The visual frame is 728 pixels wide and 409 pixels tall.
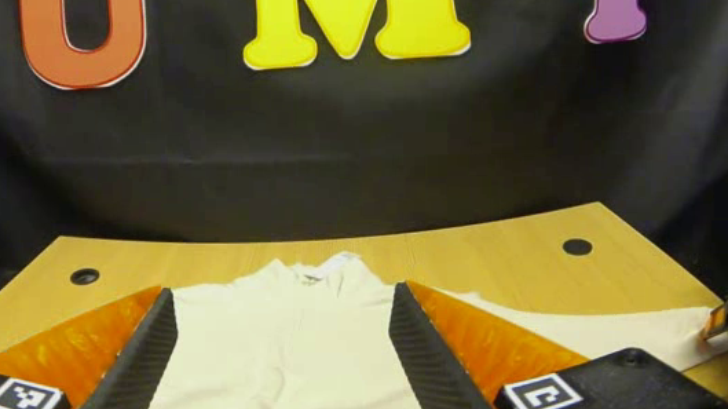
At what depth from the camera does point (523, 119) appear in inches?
26.61

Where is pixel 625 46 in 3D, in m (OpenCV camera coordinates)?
(0.468, -0.271, 0.623)

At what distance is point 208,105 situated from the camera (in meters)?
0.652

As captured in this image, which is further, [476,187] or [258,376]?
[476,187]

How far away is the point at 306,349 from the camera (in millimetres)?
526

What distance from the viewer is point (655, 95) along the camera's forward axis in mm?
668

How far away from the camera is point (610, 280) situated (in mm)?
585

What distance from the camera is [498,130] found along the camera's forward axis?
0.688m

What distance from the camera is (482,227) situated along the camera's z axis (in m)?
0.779

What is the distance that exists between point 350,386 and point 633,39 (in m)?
0.736

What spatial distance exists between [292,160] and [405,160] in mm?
183

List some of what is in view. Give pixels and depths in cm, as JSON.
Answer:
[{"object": "wooden table", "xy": [501, 258], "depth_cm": 68.8}, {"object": "white long-sleeved garment", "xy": [280, 389], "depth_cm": 46.0}]

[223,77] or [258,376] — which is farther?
[223,77]

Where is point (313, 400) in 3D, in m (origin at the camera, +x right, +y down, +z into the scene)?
(-0.045, 0.250, 0.447)

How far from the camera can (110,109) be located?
2.123 feet

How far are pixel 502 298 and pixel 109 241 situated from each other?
28.21 inches

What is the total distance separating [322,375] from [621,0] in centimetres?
76.7
